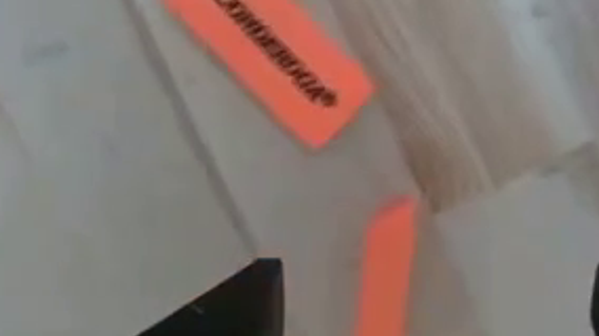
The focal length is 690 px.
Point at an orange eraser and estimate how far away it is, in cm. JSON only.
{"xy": [237, 9], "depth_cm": 15.9}
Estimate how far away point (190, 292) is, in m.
0.176
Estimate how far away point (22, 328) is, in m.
0.179
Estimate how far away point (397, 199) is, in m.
0.171
